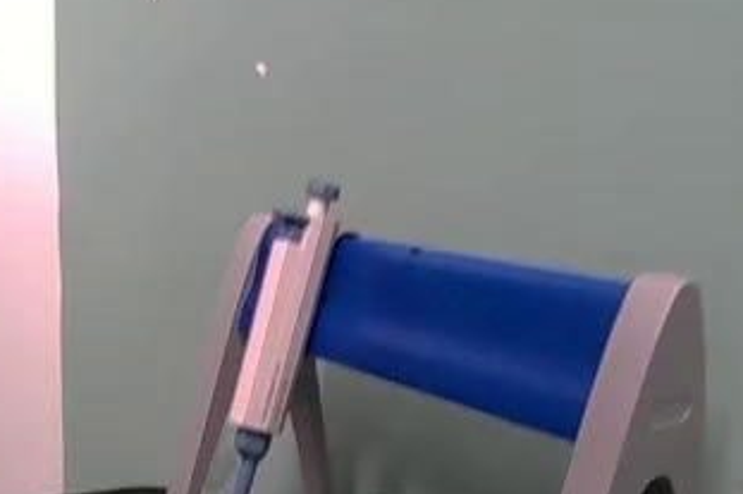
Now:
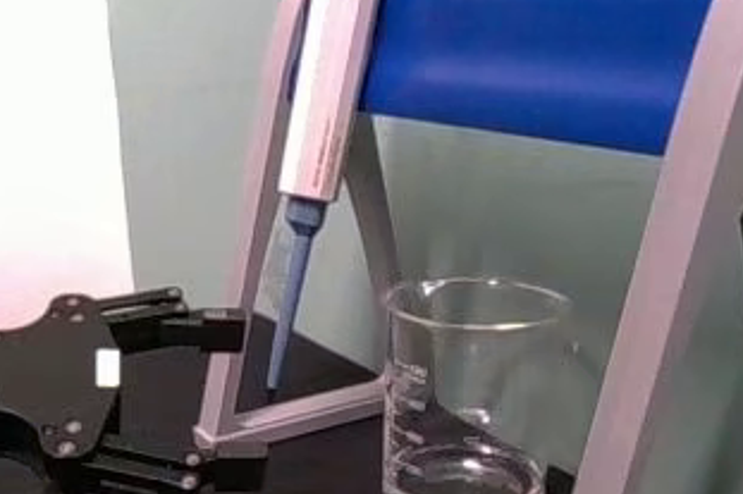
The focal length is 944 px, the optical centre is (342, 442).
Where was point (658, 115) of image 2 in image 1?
[567, 404]
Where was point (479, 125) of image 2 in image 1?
[414, 386]
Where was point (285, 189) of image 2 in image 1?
[235, 419]
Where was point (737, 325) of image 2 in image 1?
out of view
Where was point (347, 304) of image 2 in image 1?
out of view
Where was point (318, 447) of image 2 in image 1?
out of view
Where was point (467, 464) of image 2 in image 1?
out of view
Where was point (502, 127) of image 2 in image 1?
[435, 392]
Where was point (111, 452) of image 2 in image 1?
out of view
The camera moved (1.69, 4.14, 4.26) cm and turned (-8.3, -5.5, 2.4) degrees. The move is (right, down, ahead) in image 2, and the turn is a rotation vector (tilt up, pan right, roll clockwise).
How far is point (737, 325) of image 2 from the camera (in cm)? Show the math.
In image 1: out of view, so can't triangulate
Depth by eye ~ 43.7 cm
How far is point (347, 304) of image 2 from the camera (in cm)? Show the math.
In image 1: out of view, so can't triangulate
Depth by eye ~ 71.6 cm
